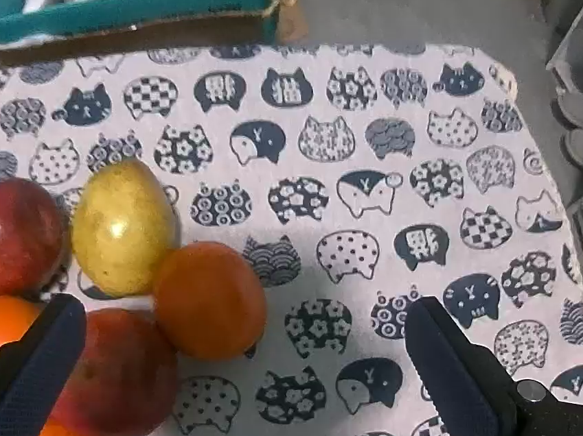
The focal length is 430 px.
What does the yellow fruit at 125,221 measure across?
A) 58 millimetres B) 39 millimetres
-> A)
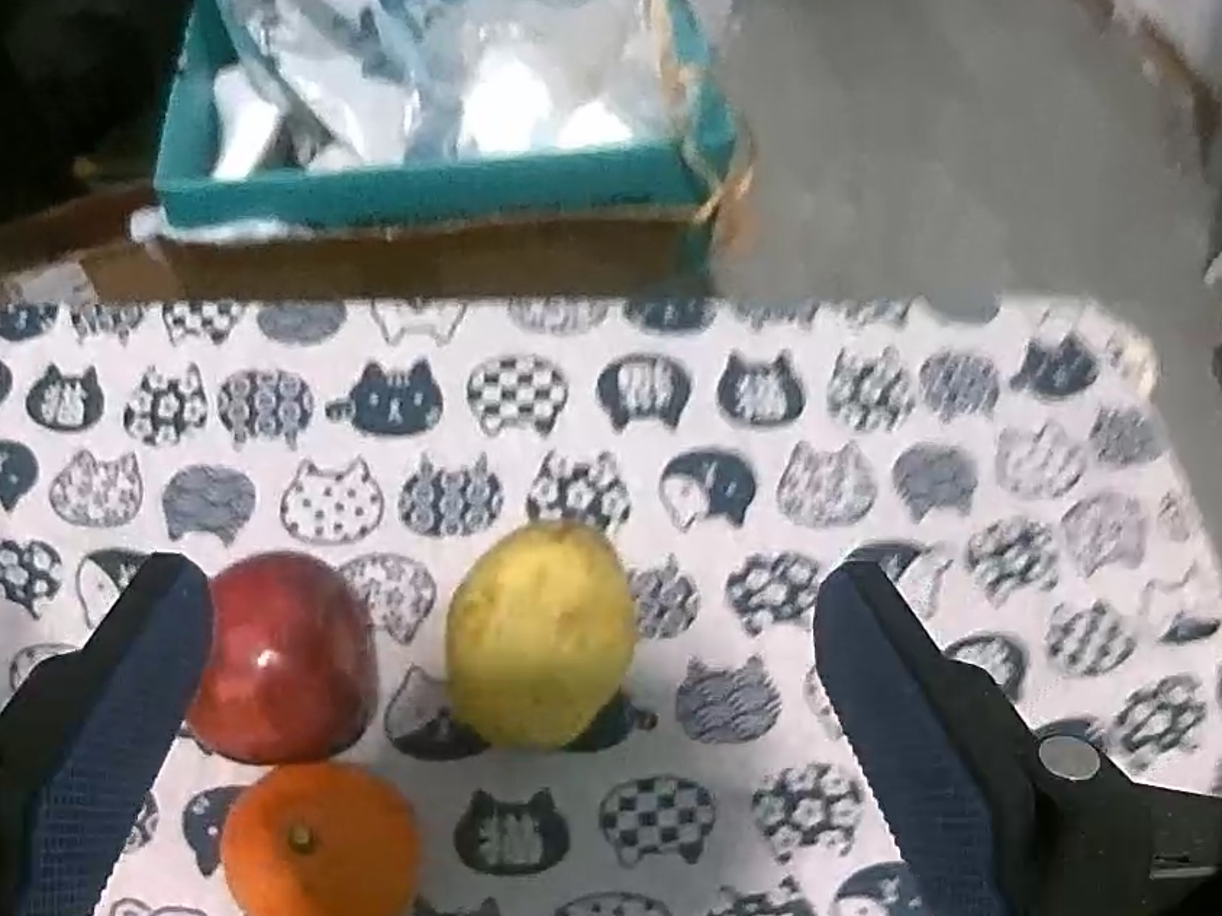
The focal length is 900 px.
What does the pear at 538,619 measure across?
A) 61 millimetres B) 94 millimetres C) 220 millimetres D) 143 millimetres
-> A)
